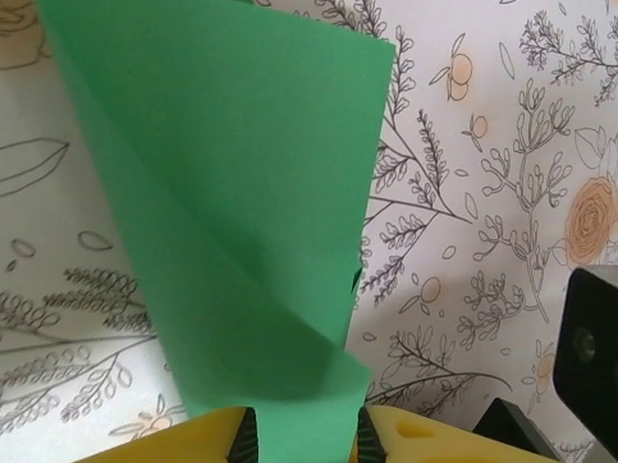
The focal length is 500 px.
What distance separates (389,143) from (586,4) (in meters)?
0.10

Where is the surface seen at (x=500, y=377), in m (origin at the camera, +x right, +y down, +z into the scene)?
(0.078, 0.060, 0.202)

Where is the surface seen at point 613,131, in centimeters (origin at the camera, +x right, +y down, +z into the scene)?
(12.7, -4.2, 21.0)

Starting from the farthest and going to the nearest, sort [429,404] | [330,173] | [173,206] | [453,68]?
1. [429,404]
2. [453,68]
3. [330,173]
4. [173,206]

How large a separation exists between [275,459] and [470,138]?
0.11 metres

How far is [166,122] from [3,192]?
34mm

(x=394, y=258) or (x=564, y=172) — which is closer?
(x=394, y=258)

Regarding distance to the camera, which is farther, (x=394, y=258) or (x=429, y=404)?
(x=429, y=404)

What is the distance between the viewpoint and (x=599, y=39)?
0.19 metres

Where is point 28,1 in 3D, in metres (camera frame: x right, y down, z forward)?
(-0.050, -0.041, 0.088)

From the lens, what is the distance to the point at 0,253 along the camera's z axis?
9.3cm

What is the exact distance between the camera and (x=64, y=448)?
0.353 feet

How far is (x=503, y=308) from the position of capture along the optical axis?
7.56 inches

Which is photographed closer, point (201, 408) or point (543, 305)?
point (201, 408)

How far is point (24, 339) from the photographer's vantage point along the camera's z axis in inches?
3.88

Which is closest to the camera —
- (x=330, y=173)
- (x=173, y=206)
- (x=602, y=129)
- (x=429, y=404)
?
(x=173, y=206)

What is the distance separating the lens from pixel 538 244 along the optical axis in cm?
19.6

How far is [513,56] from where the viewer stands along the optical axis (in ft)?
0.54

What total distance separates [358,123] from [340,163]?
10mm

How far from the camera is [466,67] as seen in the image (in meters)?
0.15

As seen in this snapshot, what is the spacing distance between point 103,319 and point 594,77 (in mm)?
193

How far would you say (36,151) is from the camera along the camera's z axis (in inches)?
3.67

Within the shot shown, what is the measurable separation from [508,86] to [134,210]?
0.13 meters
